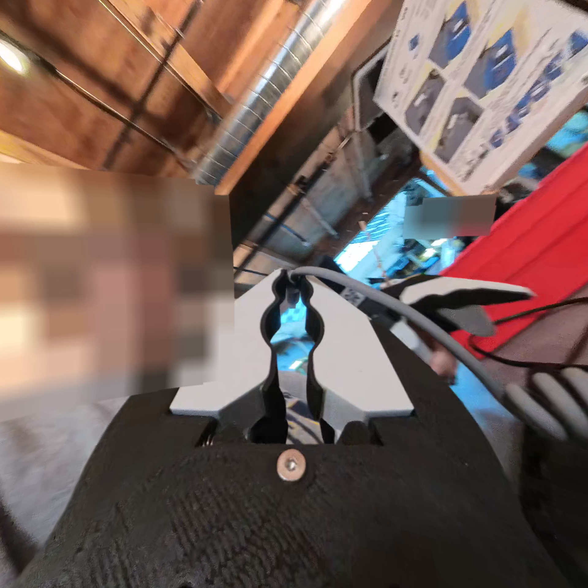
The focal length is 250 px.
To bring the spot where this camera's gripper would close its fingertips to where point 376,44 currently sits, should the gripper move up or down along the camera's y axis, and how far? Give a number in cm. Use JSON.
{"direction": "up", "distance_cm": 251.5}

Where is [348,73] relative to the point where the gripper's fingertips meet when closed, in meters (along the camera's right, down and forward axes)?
(0.540, -2.189, 2.309)

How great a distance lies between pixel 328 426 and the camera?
26.6 centimetres

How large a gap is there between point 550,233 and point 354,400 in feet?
1.086

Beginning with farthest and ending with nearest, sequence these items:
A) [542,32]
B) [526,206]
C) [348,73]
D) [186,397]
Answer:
[348,73]
[542,32]
[526,206]
[186,397]

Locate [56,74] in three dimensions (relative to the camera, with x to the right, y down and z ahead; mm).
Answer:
(-1659, -1537, 1725)

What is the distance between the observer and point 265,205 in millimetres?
2552

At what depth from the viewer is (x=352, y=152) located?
4.463 meters

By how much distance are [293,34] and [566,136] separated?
2.377 meters

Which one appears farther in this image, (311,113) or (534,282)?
(311,113)

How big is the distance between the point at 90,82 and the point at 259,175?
4.706 ft

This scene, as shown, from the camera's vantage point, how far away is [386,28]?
8.079ft

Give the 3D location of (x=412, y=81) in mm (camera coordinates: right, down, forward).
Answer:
(294, -525, 611)

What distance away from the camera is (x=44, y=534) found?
0.514 feet

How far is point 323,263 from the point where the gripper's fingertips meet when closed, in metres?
0.112

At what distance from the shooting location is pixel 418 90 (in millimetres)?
607

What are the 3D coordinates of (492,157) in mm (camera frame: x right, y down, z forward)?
(410, -281, 510)

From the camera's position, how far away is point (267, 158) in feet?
8.510

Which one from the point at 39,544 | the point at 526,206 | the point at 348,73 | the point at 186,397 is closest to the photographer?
the point at 186,397

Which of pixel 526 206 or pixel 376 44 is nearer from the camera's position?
pixel 526 206

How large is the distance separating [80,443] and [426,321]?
0.924 ft

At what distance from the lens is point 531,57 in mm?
412

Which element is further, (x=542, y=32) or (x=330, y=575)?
(x=542, y=32)

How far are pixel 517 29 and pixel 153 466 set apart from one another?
0.728m

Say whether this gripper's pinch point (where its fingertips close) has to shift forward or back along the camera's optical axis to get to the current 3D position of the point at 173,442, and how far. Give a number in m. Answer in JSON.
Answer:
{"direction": "back", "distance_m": 0.096}

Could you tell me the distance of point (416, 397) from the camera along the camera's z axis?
0.067m

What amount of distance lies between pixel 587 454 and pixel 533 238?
0.755 feet
